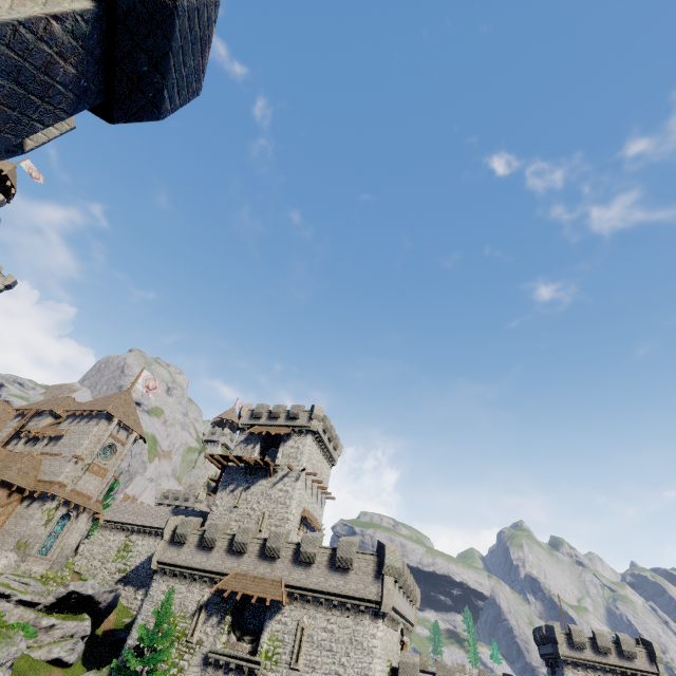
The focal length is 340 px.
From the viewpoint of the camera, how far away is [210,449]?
79.7 m

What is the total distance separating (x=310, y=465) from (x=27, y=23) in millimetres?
41293

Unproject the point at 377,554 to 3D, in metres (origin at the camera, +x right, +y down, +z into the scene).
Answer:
(3.00, 16.38, 25.62)

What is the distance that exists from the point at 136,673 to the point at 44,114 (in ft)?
104

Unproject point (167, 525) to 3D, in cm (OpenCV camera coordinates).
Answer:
(-1553, 1707, 3078)

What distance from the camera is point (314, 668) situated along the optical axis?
2245 centimetres

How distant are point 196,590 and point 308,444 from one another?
55.7 ft

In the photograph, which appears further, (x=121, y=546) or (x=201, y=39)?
(x=121, y=546)

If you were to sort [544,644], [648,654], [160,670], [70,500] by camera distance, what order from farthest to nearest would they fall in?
1. [544,644]
2. [648,654]
3. [70,500]
4. [160,670]

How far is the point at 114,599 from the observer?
33.2 metres

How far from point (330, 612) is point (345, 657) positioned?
2.62m

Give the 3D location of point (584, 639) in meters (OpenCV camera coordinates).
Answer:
(30.26, 37.00, 41.47)

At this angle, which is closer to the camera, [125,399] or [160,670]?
[160,670]

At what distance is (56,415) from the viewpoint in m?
42.3

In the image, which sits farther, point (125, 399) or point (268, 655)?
point (125, 399)

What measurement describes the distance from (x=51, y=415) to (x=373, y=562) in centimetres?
4210

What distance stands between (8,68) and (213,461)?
144 ft

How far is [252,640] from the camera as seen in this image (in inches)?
971

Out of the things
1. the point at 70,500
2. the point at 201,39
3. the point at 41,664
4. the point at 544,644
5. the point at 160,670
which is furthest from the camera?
the point at 544,644

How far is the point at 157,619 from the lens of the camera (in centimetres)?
2352

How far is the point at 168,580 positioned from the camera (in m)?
28.4

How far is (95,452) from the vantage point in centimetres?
3731

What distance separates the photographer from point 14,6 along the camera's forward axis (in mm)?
2359
